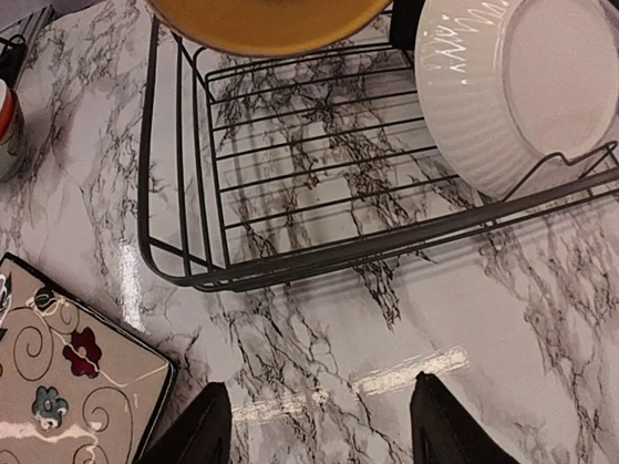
Which side of the white bowl seen at 516,54 would you tap to send it toward the middle of the picture, right or left? right
Which edge of the photo, left or right, is the white bowl seen at 516,54 farther from? left
